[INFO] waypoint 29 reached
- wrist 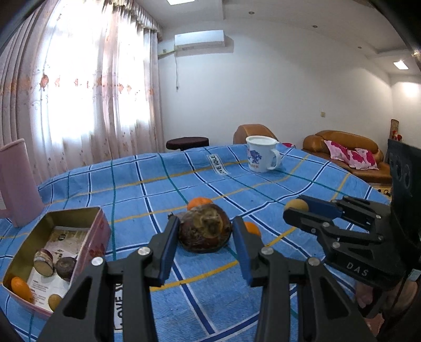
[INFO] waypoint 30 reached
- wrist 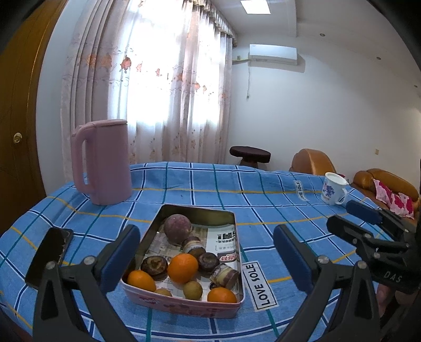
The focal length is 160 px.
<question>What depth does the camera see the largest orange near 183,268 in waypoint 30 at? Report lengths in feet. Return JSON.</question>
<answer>{"estimate_ft": 0.6}</answer>
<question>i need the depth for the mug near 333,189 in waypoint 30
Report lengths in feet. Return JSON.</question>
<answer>{"estimate_ft": 1.4}</answer>
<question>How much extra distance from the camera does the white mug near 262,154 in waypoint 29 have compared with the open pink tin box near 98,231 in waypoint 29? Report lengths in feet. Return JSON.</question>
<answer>{"estimate_ft": 0.8}</answer>
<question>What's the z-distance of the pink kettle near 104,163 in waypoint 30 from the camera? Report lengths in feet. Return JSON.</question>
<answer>{"estimate_ft": 1.1}</answer>
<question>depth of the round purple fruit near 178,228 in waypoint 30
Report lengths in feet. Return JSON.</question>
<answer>{"estimate_ft": 0.9}</answer>
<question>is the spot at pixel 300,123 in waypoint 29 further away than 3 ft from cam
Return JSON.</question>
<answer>{"estimate": true}</answer>
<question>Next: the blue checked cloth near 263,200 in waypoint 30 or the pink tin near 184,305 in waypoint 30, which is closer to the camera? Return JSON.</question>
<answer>{"estimate": "pink tin"}</answer>
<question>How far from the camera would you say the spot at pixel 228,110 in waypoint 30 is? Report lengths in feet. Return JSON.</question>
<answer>{"estimate_ft": 7.8}</answer>
